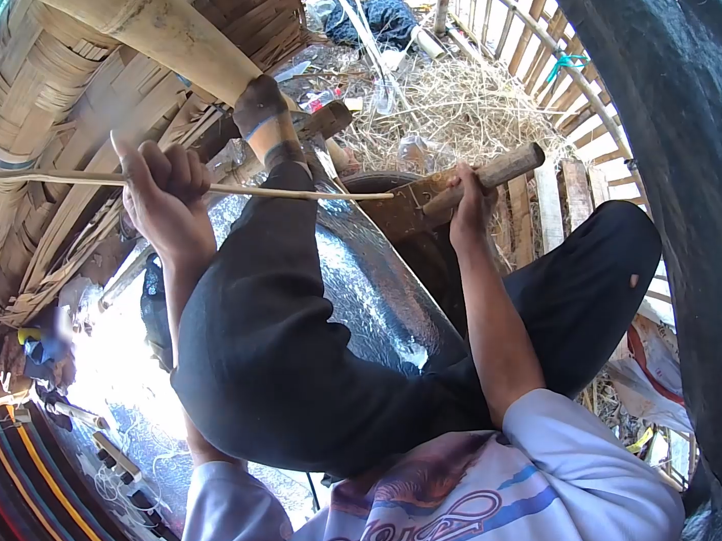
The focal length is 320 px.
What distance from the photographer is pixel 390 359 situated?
564 millimetres

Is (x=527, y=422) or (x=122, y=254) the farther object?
(x=122, y=254)

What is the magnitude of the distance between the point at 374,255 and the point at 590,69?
87.7 cm

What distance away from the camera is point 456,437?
1.067 ft

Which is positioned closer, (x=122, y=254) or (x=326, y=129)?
(x=326, y=129)

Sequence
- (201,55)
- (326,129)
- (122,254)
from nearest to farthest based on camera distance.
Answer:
(201,55), (326,129), (122,254)

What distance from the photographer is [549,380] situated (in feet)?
1.074

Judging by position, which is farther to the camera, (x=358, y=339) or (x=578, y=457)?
(x=358, y=339)

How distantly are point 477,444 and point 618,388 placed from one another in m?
1.092

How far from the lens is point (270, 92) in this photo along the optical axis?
0.427 m

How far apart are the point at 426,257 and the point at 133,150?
2.329 feet

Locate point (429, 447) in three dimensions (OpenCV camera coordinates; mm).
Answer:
(75, 202, 310)

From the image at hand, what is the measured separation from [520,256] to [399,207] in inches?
14.91

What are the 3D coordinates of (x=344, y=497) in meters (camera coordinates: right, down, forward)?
(-0.020, 0.239, 0.266)

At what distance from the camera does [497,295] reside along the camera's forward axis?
1.253ft

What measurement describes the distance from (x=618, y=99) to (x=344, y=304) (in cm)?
72.7

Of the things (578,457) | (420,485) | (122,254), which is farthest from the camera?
(122,254)

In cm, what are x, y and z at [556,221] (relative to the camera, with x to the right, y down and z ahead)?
(53.8, -13.1, 73.6)

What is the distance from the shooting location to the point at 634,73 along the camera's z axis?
0.962ft

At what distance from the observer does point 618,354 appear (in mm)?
697

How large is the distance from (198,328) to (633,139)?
2.618 ft

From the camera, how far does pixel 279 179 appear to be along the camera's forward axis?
41.5 cm

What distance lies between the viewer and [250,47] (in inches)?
16.40
